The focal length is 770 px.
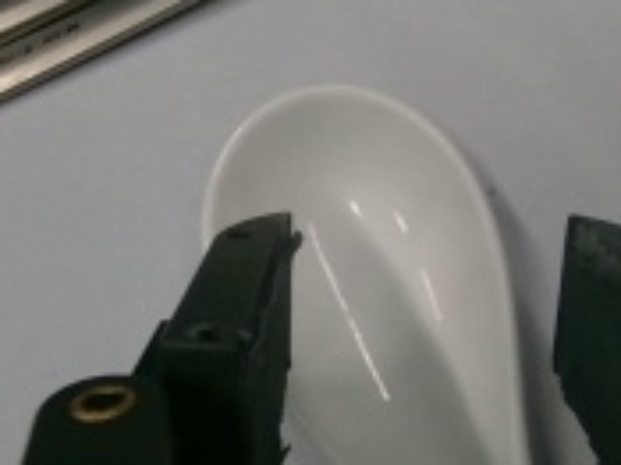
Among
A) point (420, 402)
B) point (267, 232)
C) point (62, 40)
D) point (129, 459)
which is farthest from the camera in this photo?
point (62, 40)

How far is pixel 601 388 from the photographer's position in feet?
0.26

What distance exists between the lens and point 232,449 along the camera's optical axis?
72 millimetres

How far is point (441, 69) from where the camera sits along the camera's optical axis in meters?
0.14

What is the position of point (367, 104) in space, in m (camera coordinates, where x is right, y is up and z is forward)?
(0.011, 0.023, 0.141)

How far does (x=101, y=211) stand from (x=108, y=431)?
3.46 inches

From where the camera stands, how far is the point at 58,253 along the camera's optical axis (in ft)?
0.47

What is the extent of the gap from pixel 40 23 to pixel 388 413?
0.11 meters

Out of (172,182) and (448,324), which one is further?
(172,182)

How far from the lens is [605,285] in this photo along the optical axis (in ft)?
0.26

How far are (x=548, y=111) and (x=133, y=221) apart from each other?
0.08m

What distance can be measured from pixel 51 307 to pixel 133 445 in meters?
0.08

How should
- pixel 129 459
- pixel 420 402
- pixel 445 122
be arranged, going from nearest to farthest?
pixel 129 459
pixel 420 402
pixel 445 122

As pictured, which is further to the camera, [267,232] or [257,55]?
[257,55]

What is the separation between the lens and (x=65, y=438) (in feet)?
0.21

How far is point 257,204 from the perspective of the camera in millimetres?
128

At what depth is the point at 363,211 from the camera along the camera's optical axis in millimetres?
132

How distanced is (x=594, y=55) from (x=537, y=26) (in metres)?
0.01

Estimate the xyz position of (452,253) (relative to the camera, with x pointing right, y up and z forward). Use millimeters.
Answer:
(23, -3, 125)

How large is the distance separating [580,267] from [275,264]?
0.04m

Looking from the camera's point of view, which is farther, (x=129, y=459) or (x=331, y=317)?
(x=331, y=317)

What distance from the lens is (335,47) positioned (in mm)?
152

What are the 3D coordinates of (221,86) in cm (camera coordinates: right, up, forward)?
(-1.7, 2.9, 15.3)
